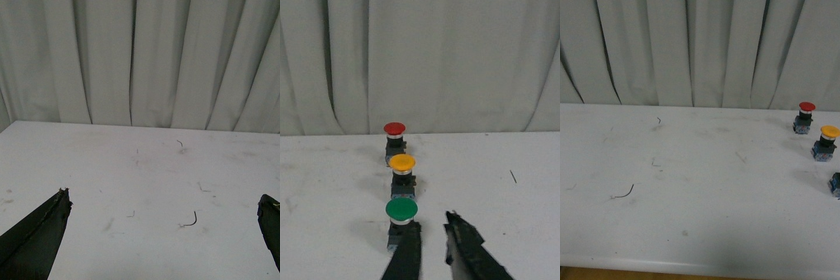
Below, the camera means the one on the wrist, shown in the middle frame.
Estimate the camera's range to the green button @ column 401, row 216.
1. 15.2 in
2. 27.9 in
1
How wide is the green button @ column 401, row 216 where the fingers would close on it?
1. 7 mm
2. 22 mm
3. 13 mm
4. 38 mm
4
